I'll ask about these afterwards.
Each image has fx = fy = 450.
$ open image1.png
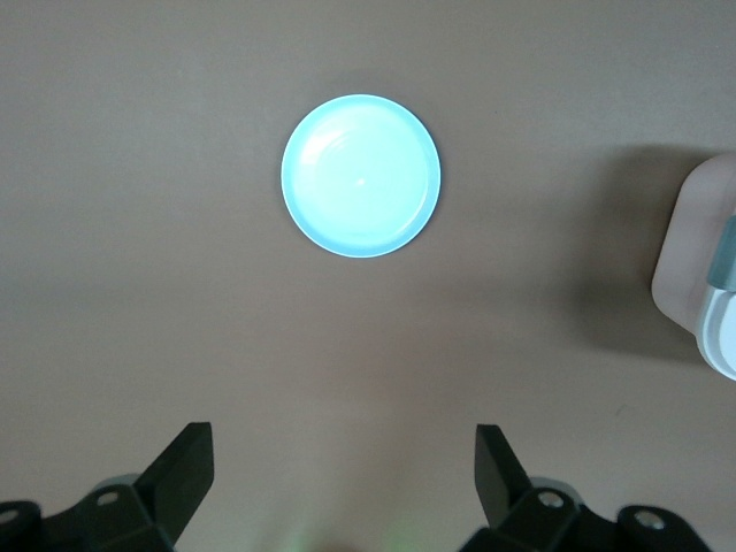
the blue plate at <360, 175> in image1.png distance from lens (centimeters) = 52
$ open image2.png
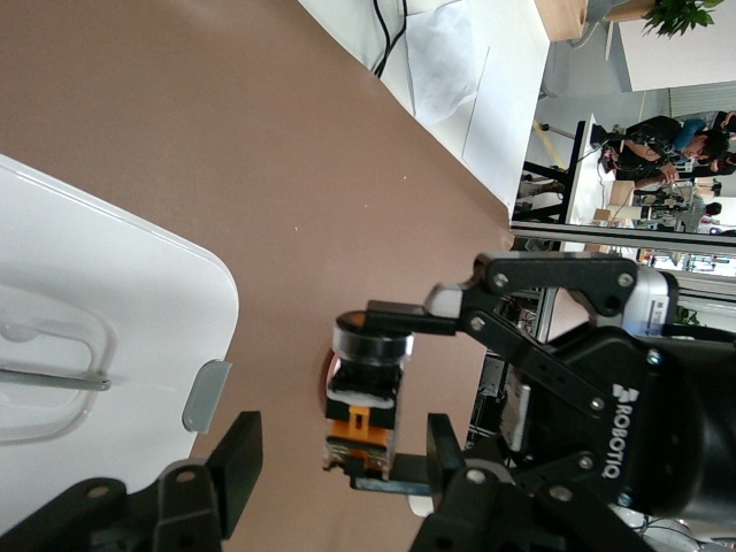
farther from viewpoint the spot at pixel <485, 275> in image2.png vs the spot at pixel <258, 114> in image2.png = spot at pixel <258, 114> in image2.png
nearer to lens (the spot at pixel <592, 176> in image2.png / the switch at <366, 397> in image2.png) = switch at <366, 397> in image2.png
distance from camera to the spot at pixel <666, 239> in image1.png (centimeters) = 51
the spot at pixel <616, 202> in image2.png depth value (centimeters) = 240
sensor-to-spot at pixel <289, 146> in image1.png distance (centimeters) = 51
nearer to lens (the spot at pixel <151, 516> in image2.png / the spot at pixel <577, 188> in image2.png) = spot at pixel <151, 516> in image2.png
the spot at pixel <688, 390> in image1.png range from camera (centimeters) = 58
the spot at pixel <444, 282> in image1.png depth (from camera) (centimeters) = 56
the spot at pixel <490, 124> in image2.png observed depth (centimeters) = 111
